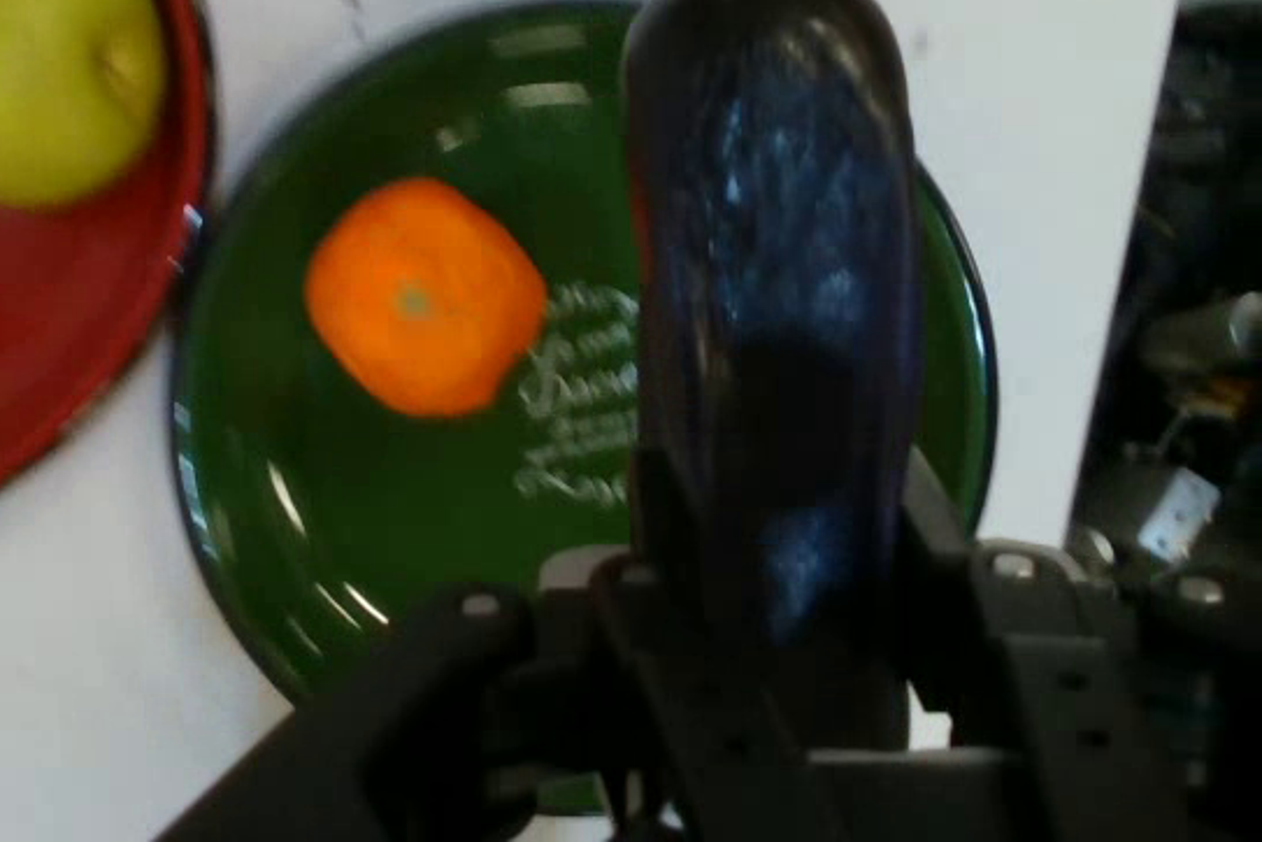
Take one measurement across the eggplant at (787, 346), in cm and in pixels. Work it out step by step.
Physical size ≈ 3.0 cm
Opposite edges: (640, 351), (918, 343)
Apparent size = √((918 - 640)² + (351 - 343)²) = 278 px
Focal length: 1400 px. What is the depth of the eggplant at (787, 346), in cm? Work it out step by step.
Distance from the camera = focal length × physical size / apparent size = 1400 × 3.0 / 278 = 15.1 cm
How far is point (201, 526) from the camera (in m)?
0.384
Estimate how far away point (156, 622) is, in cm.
40.9
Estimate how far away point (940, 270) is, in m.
0.379
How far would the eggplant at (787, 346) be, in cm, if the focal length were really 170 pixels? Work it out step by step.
Distance from the camera = focal length × physical size / apparent size = 170 × 3.0 / 278 = 1.8 cm
